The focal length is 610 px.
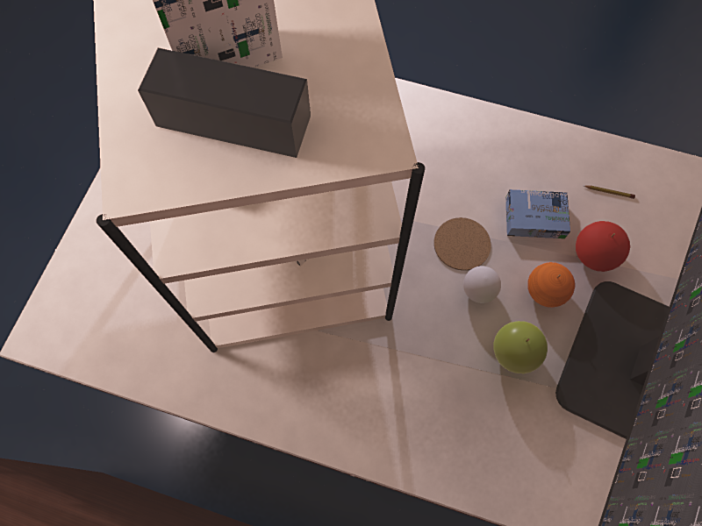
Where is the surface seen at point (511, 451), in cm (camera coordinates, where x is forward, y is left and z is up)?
(87.2, -22.8, -27.0)

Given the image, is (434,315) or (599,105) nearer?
(434,315)

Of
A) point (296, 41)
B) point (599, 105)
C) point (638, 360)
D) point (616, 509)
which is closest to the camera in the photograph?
point (296, 41)

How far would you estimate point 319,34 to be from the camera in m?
0.584

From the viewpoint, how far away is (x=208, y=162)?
1.742 ft

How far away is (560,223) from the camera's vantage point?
3.193ft

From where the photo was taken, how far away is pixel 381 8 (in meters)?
1.972

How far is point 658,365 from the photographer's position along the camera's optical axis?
789mm

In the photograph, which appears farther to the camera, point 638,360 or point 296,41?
point 638,360

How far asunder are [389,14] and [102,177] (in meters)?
1.645

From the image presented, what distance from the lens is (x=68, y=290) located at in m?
0.961

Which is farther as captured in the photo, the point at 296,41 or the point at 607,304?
the point at 607,304

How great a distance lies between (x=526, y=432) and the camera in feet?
2.893

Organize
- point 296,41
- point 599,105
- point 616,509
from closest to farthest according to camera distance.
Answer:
point 296,41 → point 616,509 → point 599,105

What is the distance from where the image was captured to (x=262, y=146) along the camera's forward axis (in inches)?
20.80

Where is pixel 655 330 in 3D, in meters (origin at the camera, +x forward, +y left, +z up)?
(0.927, -0.461, -0.103)

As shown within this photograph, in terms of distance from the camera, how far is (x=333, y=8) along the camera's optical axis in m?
0.596

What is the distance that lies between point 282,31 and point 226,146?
0.136 metres

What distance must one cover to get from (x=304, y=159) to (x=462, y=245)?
50.8 centimetres

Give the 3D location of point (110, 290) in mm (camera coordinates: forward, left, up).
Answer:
(961, 379, -43)

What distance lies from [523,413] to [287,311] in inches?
14.94

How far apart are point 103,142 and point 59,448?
118.0 cm

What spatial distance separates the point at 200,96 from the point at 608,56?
5.772 feet
